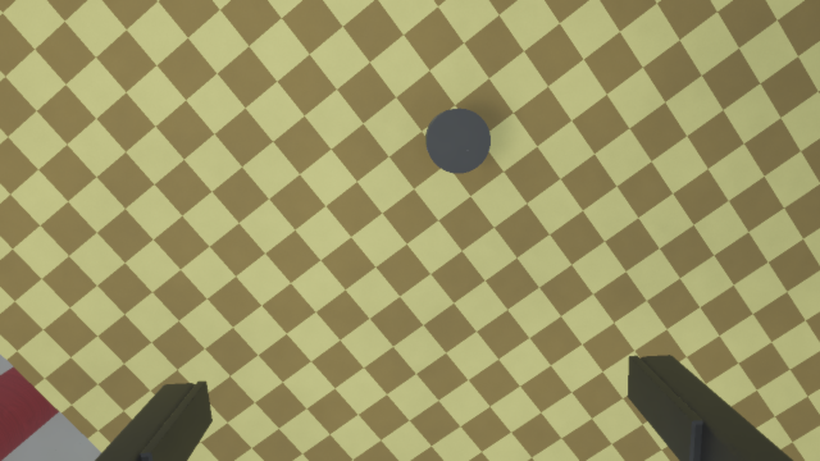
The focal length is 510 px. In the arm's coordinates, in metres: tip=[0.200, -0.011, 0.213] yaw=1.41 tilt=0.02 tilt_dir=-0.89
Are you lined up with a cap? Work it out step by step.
Cap: pixel (458, 140)
Going straight down, the gripper lands at: (414, 255)
Gap right in the image ≈ 0.021 m
Gap up in the image ≈ 0.056 m
Image right, in the arm's axes = (cos(yaw), sin(yaw)) = (cos(1.41), sin(1.41)) = (0.160, 0.987)
Image up, in the arm's axes = (-sin(yaw), cos(yaw)) = (-0.987, 0.160)
Move = gap right · image right + gap up · image up = 0.021 · (0.160, 0.987) + 0.056 · (-0.987, 0.160) = (-0.052, 0.030) m
Goal = tip + move = (0.200, -0.011) + (-0.052, 0.030) = (0.148, 0.019) m
Length of the move = √((-0.052)² + 0.030²) = 0.060 m
Lined up (within 0.02 m)? 0.060 ≥ 0.02, so no
